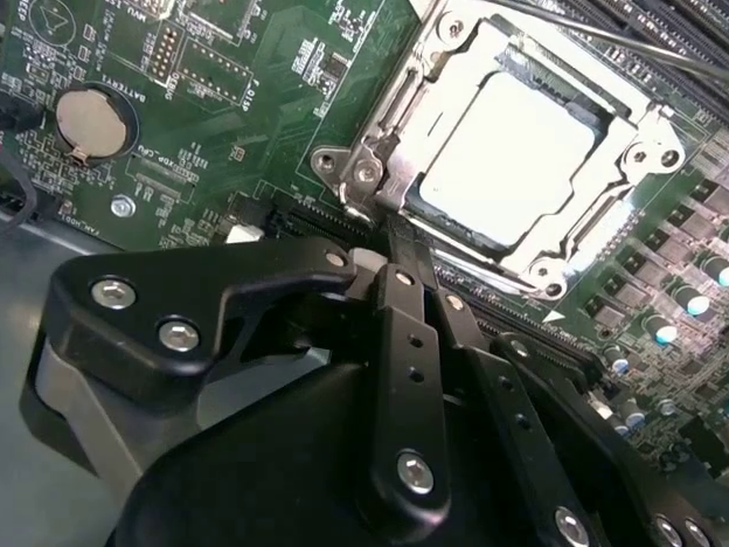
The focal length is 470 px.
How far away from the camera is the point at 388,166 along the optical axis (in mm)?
140

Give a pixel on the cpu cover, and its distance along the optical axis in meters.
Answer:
(429,64), 0.128 meters

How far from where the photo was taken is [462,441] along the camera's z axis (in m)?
0.082

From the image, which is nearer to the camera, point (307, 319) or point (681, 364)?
point (307, 319)

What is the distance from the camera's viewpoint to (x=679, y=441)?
0.209m

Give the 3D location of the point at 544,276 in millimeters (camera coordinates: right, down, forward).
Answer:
(63, 1, 160)

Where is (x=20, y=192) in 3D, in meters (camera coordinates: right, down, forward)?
(-0.109, -0.026, 0.145)

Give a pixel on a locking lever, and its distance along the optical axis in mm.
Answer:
(648, 43), 129 mm

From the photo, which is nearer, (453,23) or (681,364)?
(453,23)

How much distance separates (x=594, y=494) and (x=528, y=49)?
0.364 ft

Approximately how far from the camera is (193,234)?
0.522ft

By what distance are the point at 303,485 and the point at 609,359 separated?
6.17 inches

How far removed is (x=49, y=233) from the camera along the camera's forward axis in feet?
0.498

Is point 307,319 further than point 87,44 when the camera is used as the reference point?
No

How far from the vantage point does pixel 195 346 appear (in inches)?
2.73

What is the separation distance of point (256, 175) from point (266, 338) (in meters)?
0.066

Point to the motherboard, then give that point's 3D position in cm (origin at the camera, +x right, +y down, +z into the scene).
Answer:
(228, 123), at (-4.2, -4.6, 14.1)

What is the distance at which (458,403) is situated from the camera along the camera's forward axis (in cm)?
9.2

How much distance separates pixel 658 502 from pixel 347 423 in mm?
58

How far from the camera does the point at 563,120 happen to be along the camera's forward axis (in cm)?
13.3
